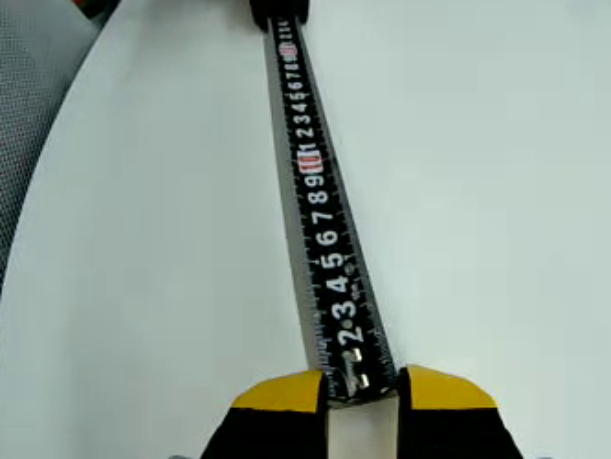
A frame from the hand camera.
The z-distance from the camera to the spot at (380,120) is 200 millimeters.
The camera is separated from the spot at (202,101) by 225 millimeters.
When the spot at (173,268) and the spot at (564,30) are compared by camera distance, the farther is the spot at (564,30).
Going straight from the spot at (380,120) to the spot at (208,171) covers 95 millimeters.
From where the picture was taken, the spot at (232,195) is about 184 millimeters away.
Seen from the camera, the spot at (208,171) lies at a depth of 193 millimeters.
